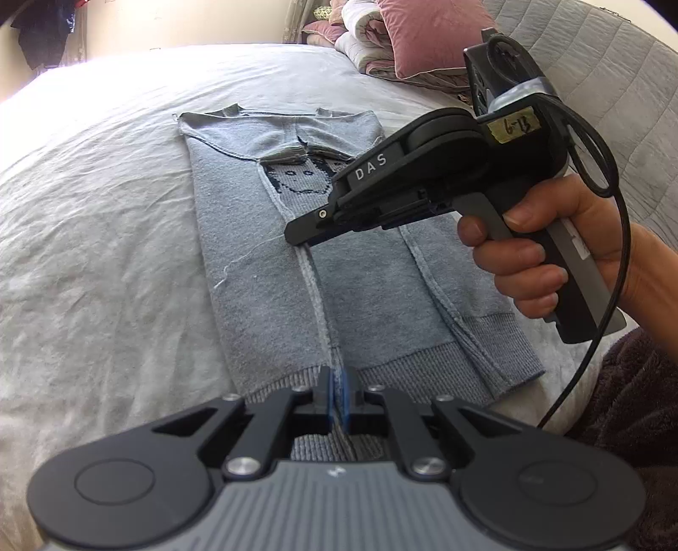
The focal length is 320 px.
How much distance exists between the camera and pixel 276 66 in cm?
75.5

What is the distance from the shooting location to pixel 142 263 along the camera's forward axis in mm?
234

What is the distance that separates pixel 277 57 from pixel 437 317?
3.570ft

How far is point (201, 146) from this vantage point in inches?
13.91

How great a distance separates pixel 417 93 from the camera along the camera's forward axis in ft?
2.646

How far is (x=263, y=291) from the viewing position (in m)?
0.218

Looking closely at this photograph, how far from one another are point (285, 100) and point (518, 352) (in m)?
0.595

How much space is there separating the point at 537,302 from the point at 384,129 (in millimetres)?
470

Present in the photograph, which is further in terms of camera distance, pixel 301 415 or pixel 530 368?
pixel 530 368

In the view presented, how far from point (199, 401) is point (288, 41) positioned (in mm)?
2504

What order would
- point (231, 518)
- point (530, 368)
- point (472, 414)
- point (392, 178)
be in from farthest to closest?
point (530, 368) → point (392, 178) → point (472, 414) → point (231, 518)

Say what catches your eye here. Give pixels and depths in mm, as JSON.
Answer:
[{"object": "bed", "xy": [106, 177], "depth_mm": 299}, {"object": "sweater", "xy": [254, 271], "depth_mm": 229}]

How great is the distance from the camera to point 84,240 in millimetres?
233

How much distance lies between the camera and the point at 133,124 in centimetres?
39.5

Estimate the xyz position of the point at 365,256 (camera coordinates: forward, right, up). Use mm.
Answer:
(287, 26, 38)

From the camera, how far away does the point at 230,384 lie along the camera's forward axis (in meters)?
0.192

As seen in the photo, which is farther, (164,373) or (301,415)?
(164,373)

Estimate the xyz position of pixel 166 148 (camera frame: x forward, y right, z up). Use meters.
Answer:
(0.358, -0.235, 0.208)
